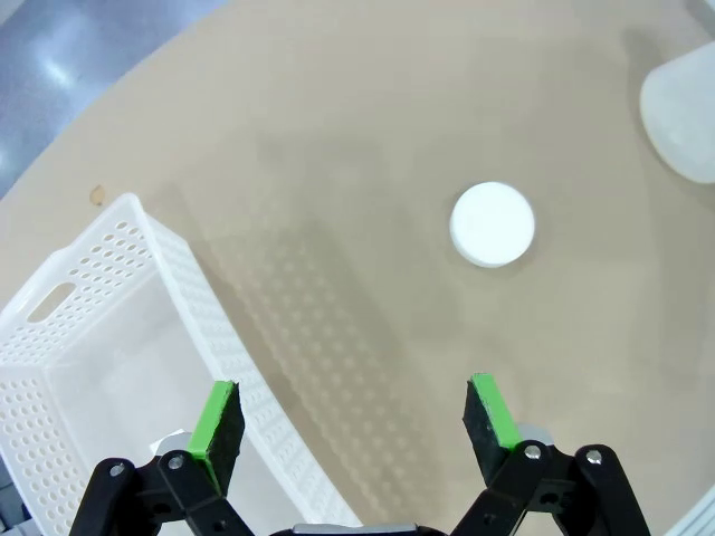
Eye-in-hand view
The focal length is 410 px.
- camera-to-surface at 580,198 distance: 25 cm
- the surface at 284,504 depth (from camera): 24 cm
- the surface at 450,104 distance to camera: 27 cm
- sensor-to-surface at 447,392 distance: 24 cm
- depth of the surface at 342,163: 27 cm
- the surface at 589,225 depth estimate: 25 cm
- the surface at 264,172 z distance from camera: 27 cm
